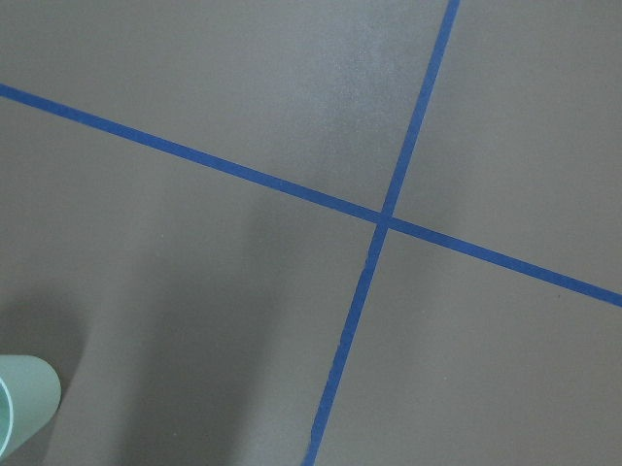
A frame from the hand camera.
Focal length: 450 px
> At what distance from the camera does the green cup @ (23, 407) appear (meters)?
0.279 m.
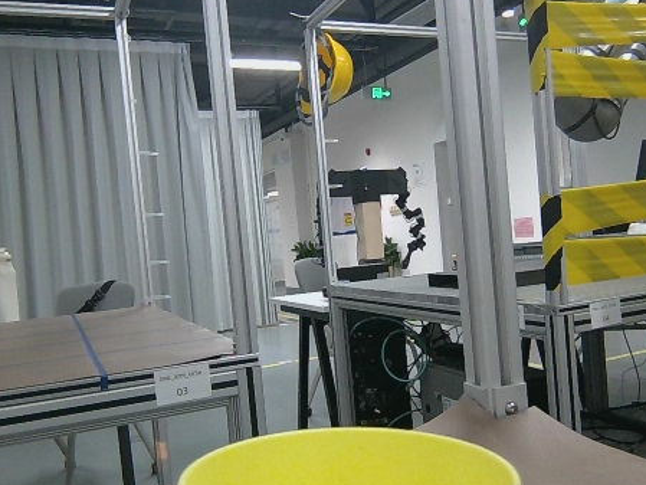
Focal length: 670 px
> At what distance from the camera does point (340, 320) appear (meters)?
2.365 m.
